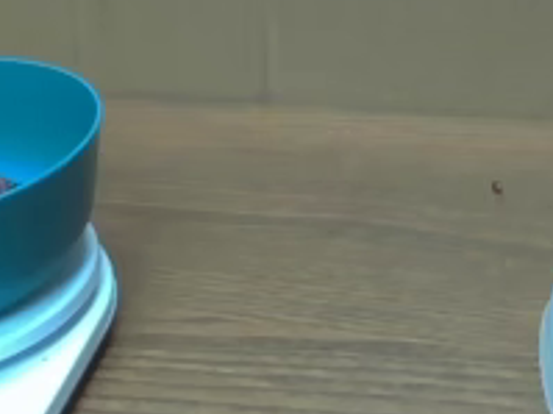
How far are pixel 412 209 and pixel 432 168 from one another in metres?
0.05

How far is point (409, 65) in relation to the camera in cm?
61.4

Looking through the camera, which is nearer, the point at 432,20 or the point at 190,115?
the point at 432,20

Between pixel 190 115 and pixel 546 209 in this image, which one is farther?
pixel 190 115

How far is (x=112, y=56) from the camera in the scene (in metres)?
0.66

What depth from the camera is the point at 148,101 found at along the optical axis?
2.174 ft

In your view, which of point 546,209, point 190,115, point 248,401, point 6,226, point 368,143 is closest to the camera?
point 6,226

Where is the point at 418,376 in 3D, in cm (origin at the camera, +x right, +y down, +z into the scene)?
(5.9, 7.1, 39.0)

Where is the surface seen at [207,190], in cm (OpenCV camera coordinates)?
(-4.2, -1.1, 53.8)

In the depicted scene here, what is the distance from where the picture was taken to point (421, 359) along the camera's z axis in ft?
1.31

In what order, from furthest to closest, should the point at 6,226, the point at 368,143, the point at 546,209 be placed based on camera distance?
the point at 368,143
the point at 546,209
the point at 6,226

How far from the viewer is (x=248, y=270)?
1.517 ft

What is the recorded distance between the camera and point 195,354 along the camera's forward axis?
406mm

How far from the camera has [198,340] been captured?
41.5cm

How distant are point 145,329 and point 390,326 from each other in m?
0.11

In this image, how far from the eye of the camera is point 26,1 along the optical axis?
2.153 feet

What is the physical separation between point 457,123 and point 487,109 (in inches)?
0.96

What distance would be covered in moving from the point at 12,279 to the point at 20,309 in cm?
2.1

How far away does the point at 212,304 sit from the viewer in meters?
0.44

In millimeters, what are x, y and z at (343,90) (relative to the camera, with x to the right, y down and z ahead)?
(46, -83, 633)

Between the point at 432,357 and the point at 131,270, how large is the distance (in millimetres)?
159

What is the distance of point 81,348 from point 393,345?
13.6cm
